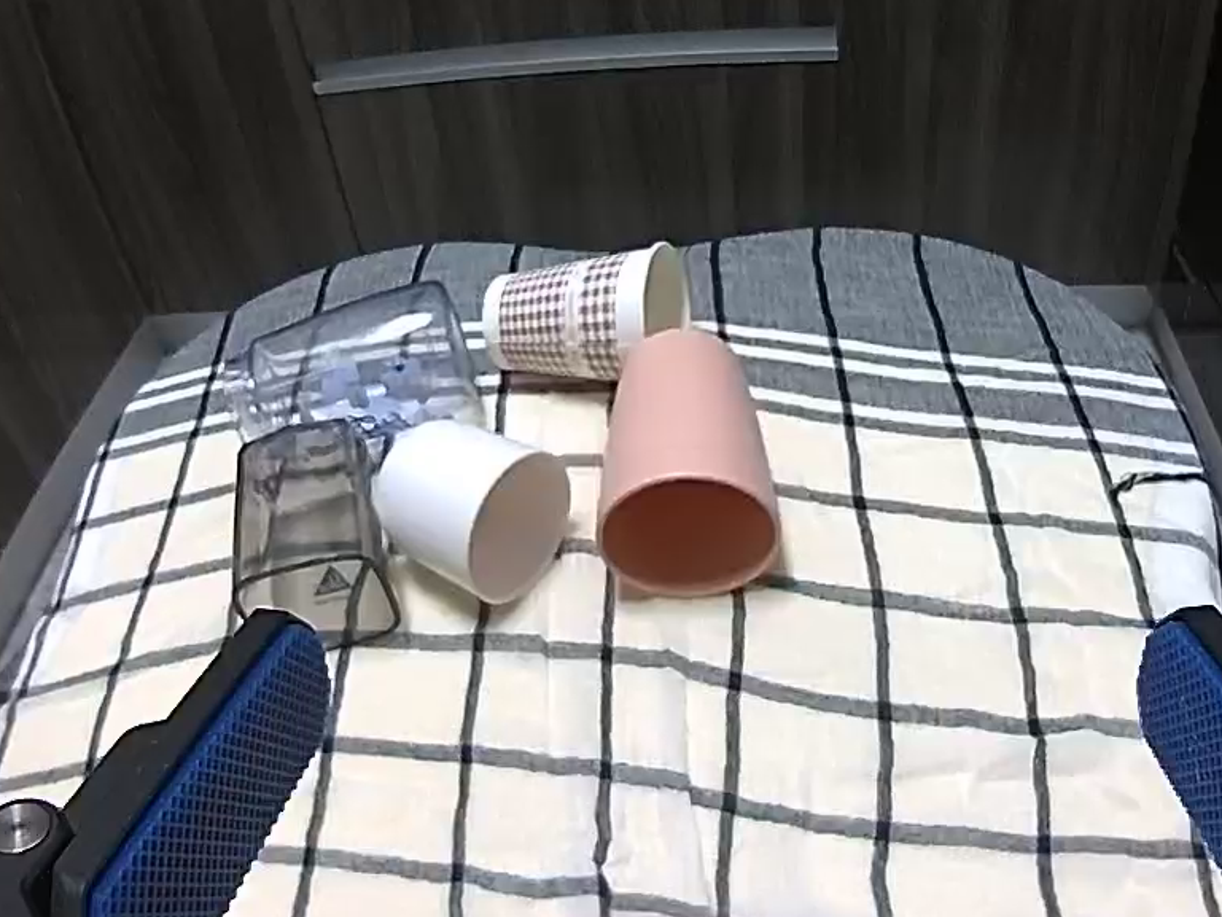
1. Suppose the picture is mirrored left-to-right. Is the round plain cup at (686, 518) then to the right or left of the white cup at (474, 503)?
[1] right
[2] left
2
2. If the round plain cup at (686, 518) were knocked directly away from the white cup at (474, 503), would it slide toward the right or left edge of the picture?
[1] right
[2] left
1
